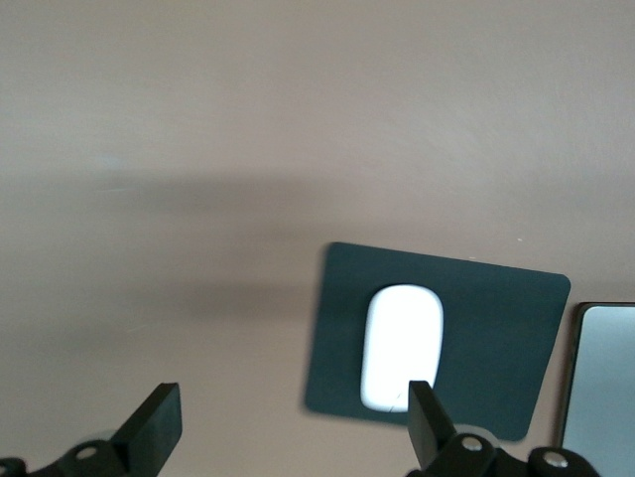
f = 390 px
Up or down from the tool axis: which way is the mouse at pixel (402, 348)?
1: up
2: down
2
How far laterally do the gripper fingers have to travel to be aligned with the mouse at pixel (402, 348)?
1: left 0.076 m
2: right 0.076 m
2
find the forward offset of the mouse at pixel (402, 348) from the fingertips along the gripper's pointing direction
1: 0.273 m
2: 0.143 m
2
